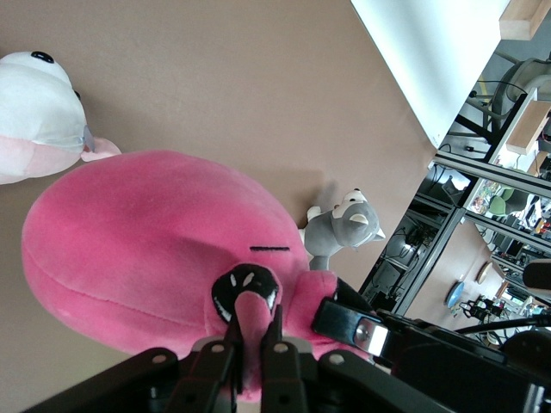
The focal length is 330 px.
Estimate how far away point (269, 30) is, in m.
0.557
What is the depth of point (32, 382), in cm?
51.4
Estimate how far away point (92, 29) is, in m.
0.401
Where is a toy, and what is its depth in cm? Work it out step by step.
Position in the image: (155, 241)
Edge pixels: (21, 251), (305, 255)
Apparent size = √((305 - 21)² + (255 - 251)²) = 284 px
True size ≈ 15.4 cm
Distance from the camera = focal length · true size / apparent size = 330 · 15.4 / 284 = 17.9 cm
